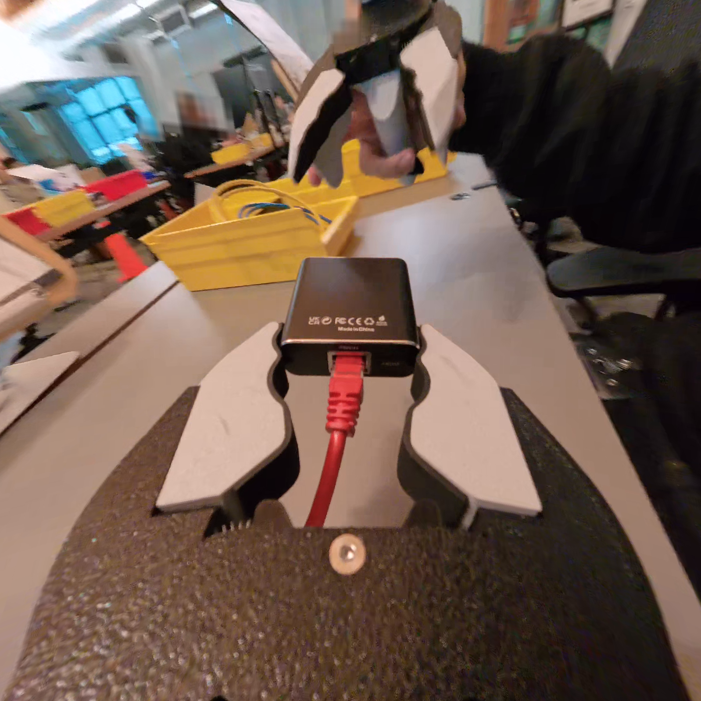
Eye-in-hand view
What's the distance from my viewpoint to point x=66, y=174?
A) 1.914 meters
B) 2.859 meters

A

What distance separates point x=509, y=227 from the camera?
A) 0.190 meters
B) 0.088 meters
C) 0.413 meters
D) 0.896 meters

C

Guess how far point x=683, y=384 is from the lens.
A) 0.090 meters
B) 0.211 meters
C) 0.058 meters
D) 0.138 meters

B

how far between point x=377, y=385 and point x=591, y=447
A) 0.146 meters
B) 0.095 meters

A

What's the 3D distance point x=509, y=227 to point x=66, y=174?
A) 4.325 meters
B) 2.731 meters
C) 1.725 meters

B

How far back from the lens is point x=591, y=447?
A) 0.090 meters
B) 0.177 meters

B

